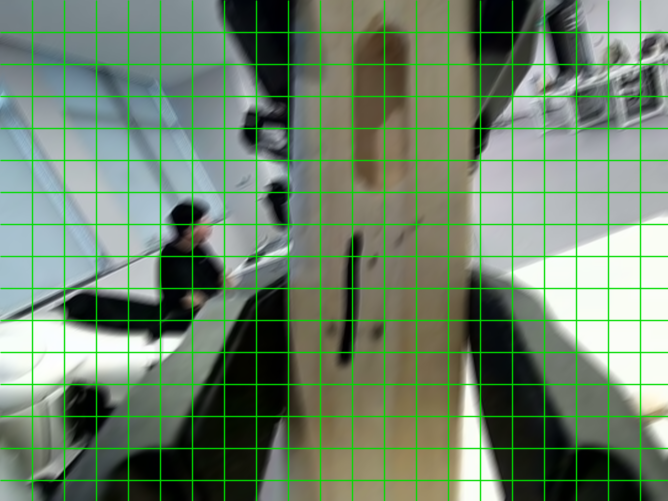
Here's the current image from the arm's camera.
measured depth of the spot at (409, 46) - 7.6 cm
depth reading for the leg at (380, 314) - 7.8 cm
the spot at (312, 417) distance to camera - 8.1 cm
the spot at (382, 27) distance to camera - 7.7 cm
